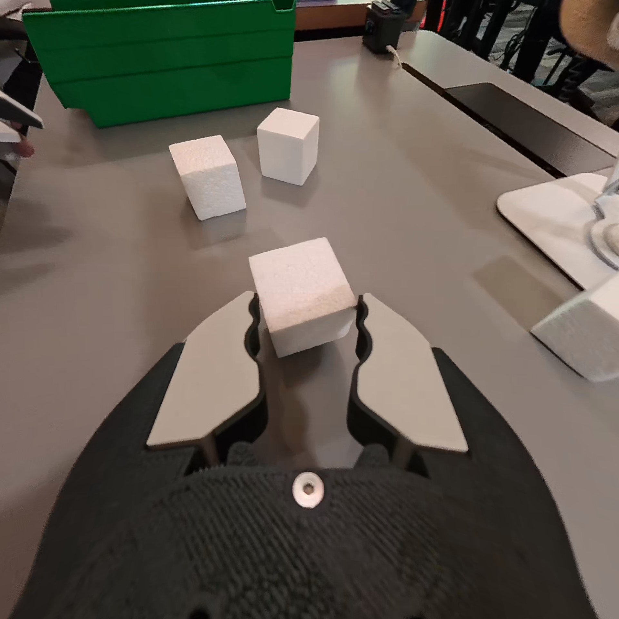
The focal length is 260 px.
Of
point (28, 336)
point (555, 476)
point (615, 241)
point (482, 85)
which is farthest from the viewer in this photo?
point (482, 85)

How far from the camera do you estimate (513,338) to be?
7.90 inches

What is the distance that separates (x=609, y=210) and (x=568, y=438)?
10.03 inches

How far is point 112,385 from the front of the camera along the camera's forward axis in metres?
0.175

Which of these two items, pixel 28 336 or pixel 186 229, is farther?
pixel 186 229

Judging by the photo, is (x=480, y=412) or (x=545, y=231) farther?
(x=545, y=231)

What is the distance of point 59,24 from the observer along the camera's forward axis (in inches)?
9.94

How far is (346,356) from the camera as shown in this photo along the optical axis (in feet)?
0.624

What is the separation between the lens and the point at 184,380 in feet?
0.256

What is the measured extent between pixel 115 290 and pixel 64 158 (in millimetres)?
221

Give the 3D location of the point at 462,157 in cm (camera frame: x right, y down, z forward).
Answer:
(19.2, -19.0, 32.7)

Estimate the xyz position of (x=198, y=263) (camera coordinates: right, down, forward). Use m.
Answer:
(-0.098, -0.041, 0.230)

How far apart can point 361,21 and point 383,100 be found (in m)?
0.320

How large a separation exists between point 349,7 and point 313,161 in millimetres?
499

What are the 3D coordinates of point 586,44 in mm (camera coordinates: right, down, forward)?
(194, -186, 182)

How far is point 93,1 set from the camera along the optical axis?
0.368 metres

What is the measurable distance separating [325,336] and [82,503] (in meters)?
0.124

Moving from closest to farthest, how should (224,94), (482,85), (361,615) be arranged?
(361,615) → (224,94) → (482,85)

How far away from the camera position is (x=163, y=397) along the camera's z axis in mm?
73

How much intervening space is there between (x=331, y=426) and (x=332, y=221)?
190 millimetres

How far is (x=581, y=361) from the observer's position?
0.181 m

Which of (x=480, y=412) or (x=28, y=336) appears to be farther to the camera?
(x=28, y=336)

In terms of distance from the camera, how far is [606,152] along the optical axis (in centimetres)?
34.3
